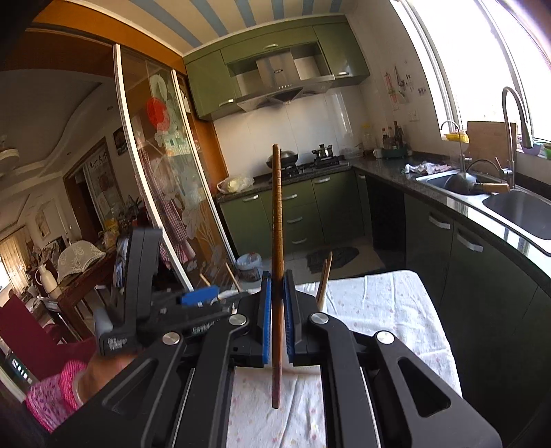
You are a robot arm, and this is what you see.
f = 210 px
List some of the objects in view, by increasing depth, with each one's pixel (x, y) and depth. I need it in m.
1. stainless steel sink: [439, 181]; 0.773 m
2. range hood: [282, 83]; 1.707 m
3. white plastic bag: [234, 184]; 1.934 m
4. gas stove: [293, 171]; 2.010 m

